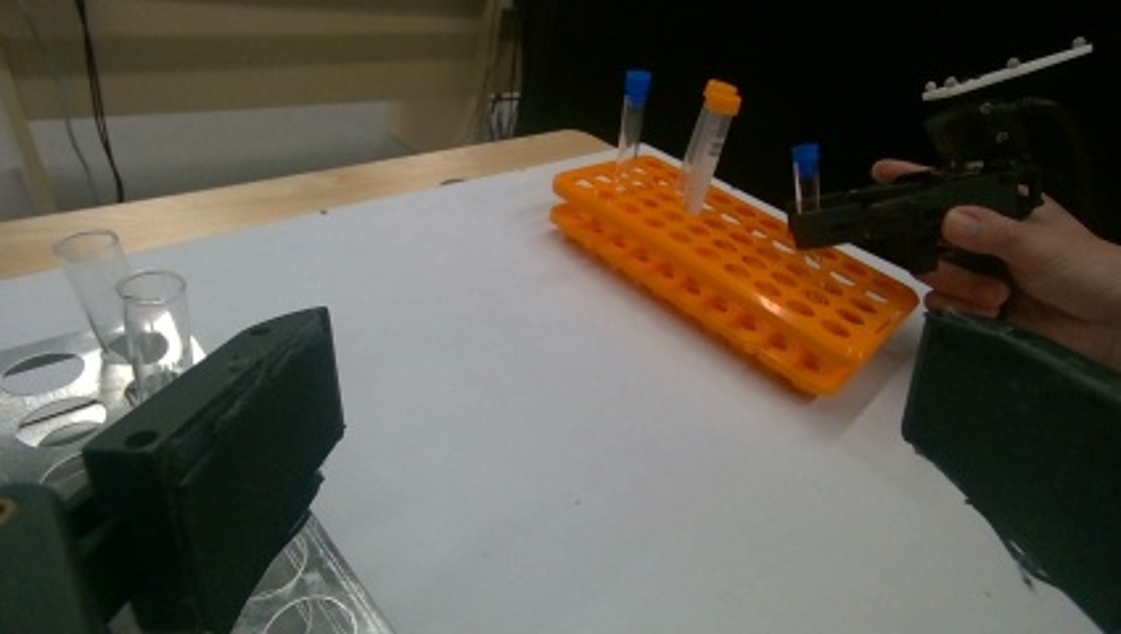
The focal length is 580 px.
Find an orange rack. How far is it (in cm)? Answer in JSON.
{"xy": [805, 310], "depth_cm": 34.3}
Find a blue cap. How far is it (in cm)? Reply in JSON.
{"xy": [635, 75], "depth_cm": 38.2}
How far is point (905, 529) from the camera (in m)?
0.281
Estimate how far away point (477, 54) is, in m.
1.787
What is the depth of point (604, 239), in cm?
41.9
